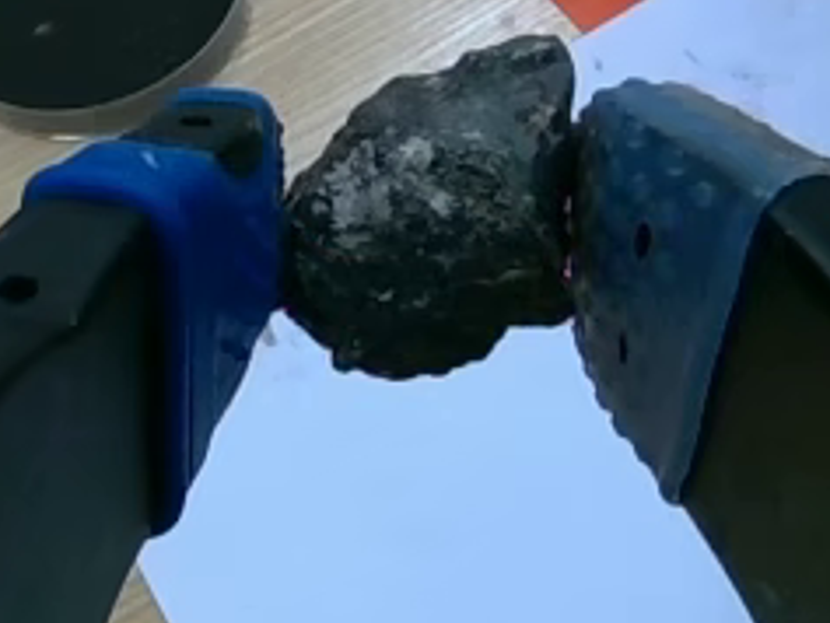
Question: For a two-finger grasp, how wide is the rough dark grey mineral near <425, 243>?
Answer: around 1.0 inches

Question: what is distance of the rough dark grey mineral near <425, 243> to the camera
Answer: around 5.1 inches

